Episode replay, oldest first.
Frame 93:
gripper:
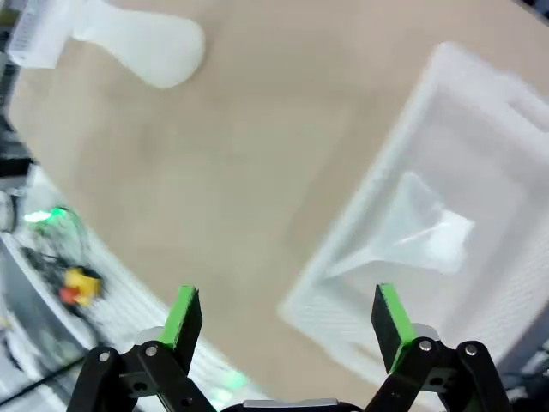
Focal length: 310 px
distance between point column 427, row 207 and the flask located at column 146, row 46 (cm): 35.3
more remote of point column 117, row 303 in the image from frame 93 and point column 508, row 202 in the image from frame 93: point column 117, row 303 in the image from frame 93
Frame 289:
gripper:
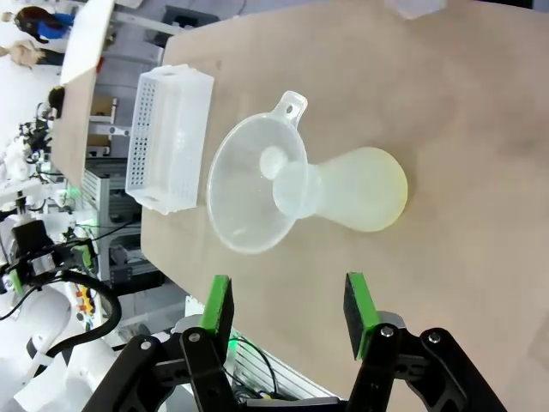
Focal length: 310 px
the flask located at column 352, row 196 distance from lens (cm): 27.1
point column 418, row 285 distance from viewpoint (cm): 34.5
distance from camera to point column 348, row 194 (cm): 26.9
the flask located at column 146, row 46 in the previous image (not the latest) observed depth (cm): 29.6
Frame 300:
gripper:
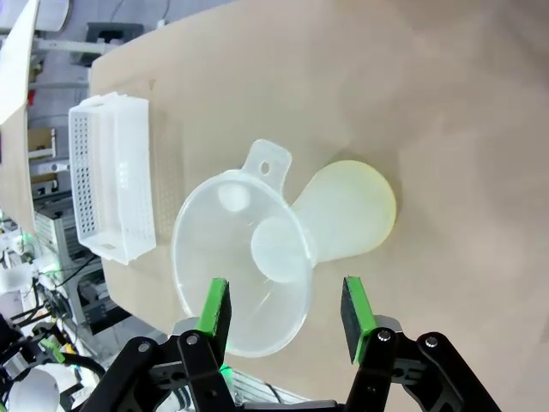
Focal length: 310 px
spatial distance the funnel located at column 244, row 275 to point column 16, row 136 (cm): 152.5
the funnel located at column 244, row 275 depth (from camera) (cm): 21.8
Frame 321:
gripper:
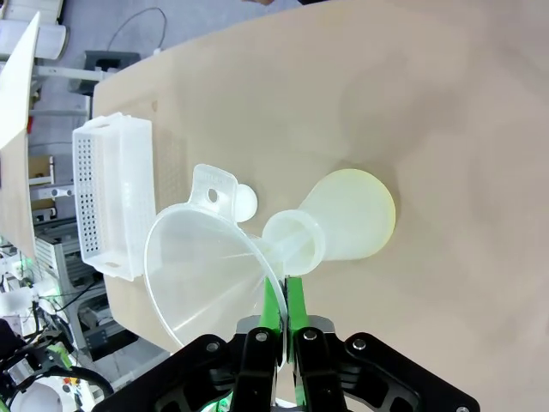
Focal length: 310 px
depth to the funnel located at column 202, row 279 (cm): 18.1
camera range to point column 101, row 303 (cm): 173.0
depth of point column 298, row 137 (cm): 37.8
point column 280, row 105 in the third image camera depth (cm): 36.2
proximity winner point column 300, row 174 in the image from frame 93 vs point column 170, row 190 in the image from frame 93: point column 300, row 174 in the image from frame 93
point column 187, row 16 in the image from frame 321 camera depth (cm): 152.7
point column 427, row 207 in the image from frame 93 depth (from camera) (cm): 29.5
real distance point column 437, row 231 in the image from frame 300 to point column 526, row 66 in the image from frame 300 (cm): 20.1
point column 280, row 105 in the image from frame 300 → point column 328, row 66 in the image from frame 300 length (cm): 7.6
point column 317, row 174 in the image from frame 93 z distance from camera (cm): 33.4
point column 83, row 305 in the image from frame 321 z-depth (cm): 160.4
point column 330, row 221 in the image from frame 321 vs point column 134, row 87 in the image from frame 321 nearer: point column 330, row 221 in the image from frame 321
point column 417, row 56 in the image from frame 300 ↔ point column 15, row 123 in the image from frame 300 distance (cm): 162.6
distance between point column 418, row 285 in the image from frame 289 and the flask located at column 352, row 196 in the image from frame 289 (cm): 16.5
